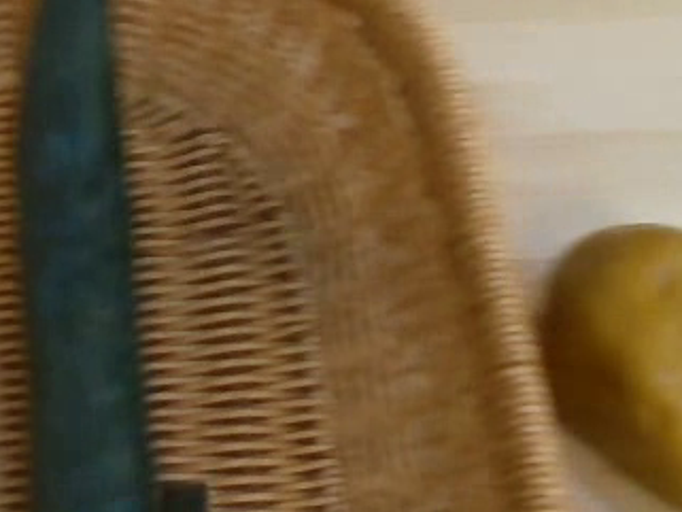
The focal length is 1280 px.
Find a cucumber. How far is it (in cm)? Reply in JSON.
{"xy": [88, 408], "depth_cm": 34.7}
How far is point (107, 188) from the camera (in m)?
0.366
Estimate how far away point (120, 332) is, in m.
0.357
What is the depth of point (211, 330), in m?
0.409
